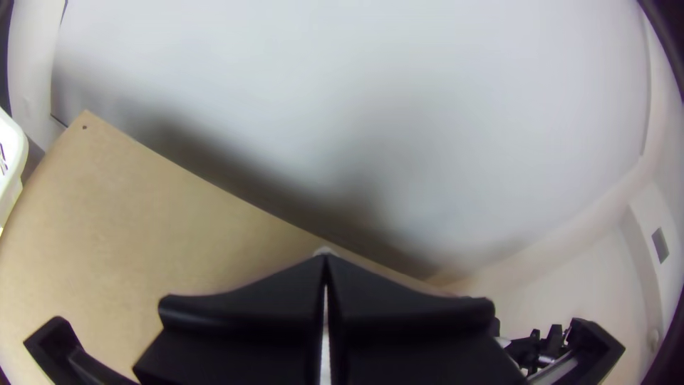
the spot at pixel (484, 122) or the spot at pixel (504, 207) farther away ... spot at pixel (504, 207)
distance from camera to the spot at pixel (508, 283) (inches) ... 45.7
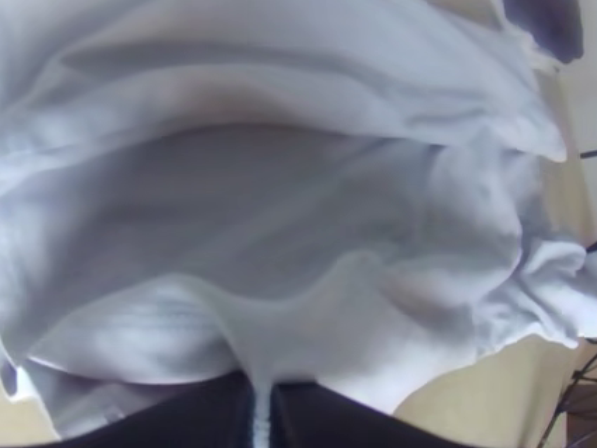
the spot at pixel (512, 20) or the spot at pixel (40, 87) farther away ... spot at pixel (512, 20)
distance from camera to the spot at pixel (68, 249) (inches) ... 6.4
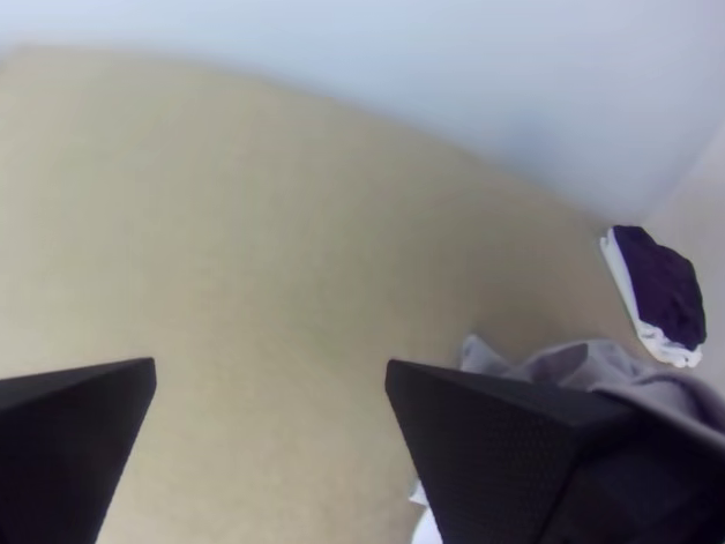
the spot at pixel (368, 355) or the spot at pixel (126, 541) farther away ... spot at pixel (368, 355)
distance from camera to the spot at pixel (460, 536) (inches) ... 2.8
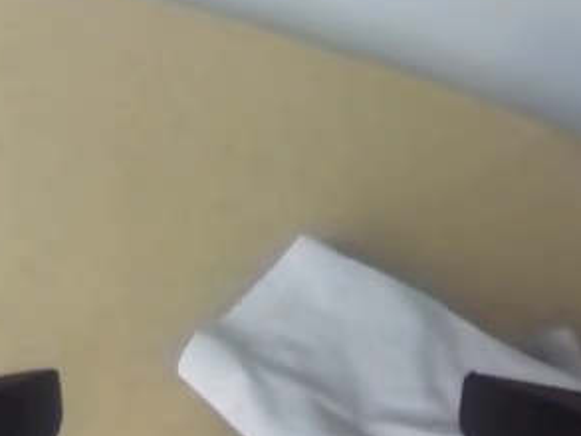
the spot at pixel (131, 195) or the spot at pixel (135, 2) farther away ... spot at pixel (135, 2)
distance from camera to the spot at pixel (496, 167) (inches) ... 18.3
